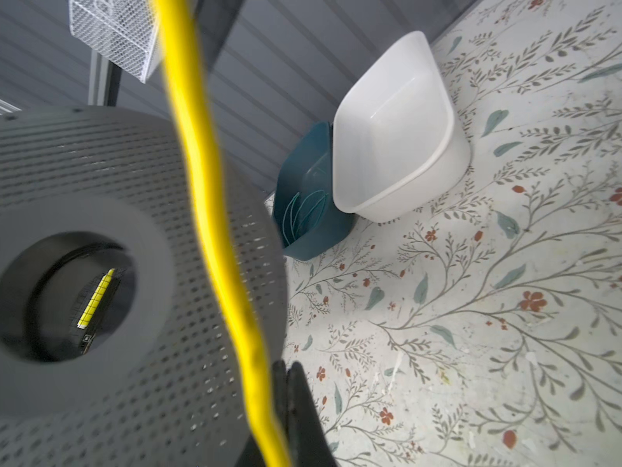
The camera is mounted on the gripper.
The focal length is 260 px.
Operator: which way must the gray spool travel sideways to end up centred in the photo?
Robot: right
Operator: In comparison to the white bin at pixel (401,148), how is the gray spool placed relative to the camera: farther or closer?
Robot: closer
Operator: is the white bin at pixel (401,148) left or right of the yellow strip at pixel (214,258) in this picture?
Robot: right
